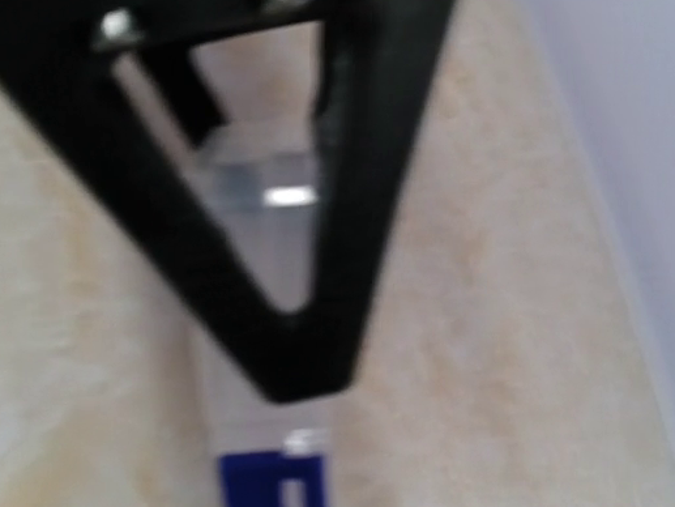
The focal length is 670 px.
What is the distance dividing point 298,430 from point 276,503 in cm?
1.5

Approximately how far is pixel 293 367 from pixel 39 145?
20.7 centimetres

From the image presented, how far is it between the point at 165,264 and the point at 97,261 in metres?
0.182

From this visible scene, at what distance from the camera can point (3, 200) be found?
24.2cm

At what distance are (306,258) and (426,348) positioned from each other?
274mm

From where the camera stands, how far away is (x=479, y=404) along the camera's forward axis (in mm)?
376

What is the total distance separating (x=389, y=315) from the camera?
0.355 meters

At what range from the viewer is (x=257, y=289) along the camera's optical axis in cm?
9.8

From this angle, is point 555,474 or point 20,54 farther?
point 555,474

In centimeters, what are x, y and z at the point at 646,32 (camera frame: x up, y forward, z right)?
(20.7, 57.4, 29.2)

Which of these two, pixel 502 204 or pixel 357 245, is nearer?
pixel 357 245

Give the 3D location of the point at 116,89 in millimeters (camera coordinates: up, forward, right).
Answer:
(21, 84, -29)

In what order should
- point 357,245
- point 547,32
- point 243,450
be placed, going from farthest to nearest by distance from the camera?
point 547,32
point 243,450
point 357,245

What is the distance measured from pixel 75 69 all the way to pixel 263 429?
0.066 m

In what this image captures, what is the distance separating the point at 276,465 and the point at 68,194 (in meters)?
0.189

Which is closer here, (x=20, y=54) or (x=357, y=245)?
(x=20, y=54)

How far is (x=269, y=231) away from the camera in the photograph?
10.0 cm

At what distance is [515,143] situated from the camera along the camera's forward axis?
1.722ft

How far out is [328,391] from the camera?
4.09 inches

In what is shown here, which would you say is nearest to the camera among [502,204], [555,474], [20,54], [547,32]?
[20,54]

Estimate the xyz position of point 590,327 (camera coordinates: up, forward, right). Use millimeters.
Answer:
(-57, 493, 195)

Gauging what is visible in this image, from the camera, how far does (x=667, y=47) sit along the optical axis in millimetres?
558

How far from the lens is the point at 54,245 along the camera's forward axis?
0.818ft
